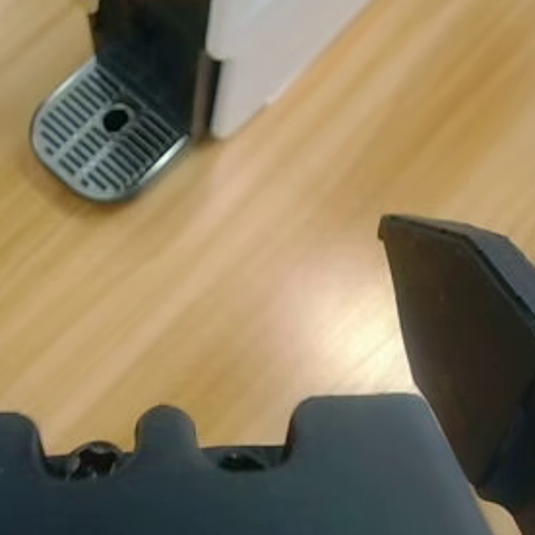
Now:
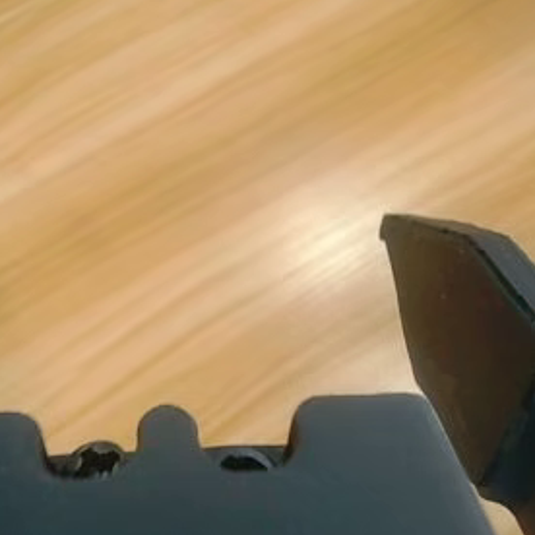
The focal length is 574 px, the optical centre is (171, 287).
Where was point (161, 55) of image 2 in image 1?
[88, 344]
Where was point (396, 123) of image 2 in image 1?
[320, 342]
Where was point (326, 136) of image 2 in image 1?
[259, 374]
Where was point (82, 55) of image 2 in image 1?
[15, 366]
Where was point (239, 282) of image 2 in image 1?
out of view
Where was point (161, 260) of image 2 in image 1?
out of view
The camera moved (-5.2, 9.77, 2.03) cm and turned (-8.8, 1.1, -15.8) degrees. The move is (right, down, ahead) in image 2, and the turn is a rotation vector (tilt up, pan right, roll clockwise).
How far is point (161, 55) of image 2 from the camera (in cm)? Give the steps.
Match in image 1: (88, 344)
Lens distortion: small
Without the rotation = (88, 344) rotated by (8.8, -1.1, 15.8) degrees = (77, 230)
Disparity in y = 230 − 55 = 175 px
Pixels from centre = 230 − 287 = -57 px
Depth = (focal length × move down − pixels from centre × move ahead) ÷ disparity = (574 × 9.77 − (-57) × 2.03) ÷ 175 = (5607.98 − (-115.71)) ÷ 175 = 5723.69 ÷ 175 = 32.7 cm
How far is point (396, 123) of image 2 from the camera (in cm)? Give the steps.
Match in image 1: (320, 342)
Lens distortion: small
Without the rotation = (320, 342) rotated by (8.8, -1.1, 15.8) degrees = (299, 291)
Disparity in y = 291 − 123 = 168 px
Pixels from centre = 291 − 287 = 4 px
Depth = (focal length × move down − pixels from centre × move ahead) ÷ disparity = (574 × 9.77 − 4 × 2.03) ÷ 168 = (5607.98 − 8.12) ÷ 168 = 5599.86 ÷ 168 = 33.3 cm
